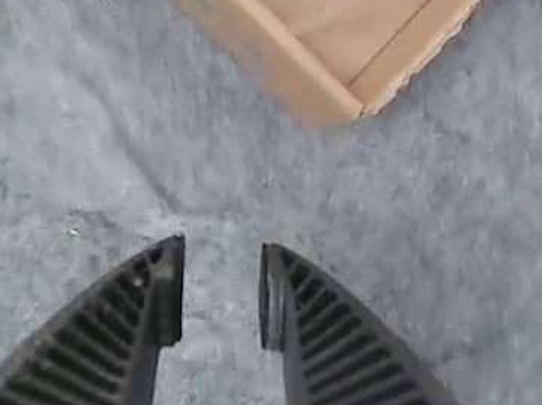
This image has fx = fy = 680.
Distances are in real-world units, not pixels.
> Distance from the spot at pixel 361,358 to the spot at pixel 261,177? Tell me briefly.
About 6.5 in.
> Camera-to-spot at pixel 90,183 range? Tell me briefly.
Maybe 9.8 in.
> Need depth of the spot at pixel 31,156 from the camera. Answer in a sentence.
Its depth is about 9.7 in.
